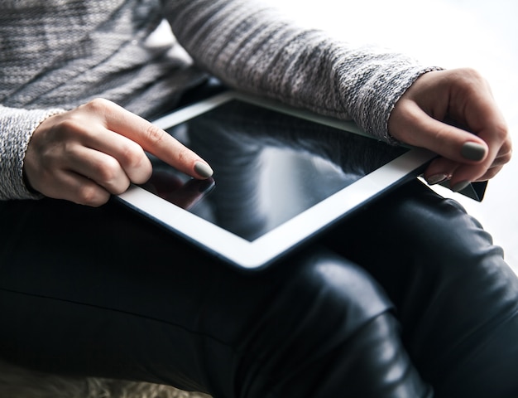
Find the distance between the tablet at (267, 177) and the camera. ~67.0 cm
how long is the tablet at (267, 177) ~25.0 cm
